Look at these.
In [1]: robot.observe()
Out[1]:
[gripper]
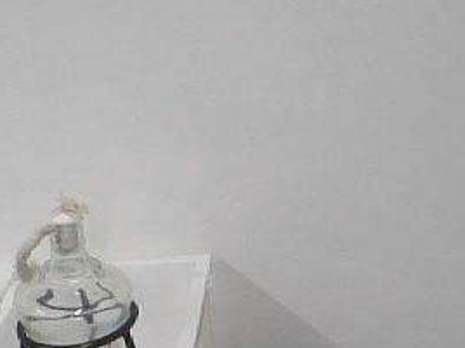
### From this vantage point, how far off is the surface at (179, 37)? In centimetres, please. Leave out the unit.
61.1

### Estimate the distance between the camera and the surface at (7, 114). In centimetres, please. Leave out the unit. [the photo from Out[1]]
63.8

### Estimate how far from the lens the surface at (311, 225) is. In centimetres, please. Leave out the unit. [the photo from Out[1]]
65.3

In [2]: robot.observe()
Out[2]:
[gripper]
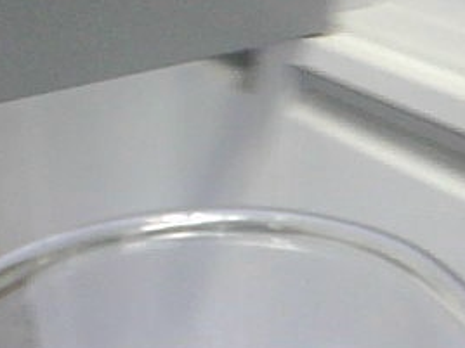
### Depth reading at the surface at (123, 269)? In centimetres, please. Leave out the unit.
12.5

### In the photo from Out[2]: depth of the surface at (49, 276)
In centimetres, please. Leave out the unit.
11.9

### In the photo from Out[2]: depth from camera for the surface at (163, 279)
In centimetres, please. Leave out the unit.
12.7

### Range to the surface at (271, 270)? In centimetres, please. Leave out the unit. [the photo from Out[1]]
66.8

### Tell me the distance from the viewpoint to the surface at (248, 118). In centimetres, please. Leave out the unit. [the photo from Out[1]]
62.8

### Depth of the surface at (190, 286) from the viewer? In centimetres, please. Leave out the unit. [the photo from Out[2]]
12.7

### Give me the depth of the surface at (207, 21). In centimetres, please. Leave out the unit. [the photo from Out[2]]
61.0

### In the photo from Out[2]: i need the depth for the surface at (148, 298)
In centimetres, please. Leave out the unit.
12.6

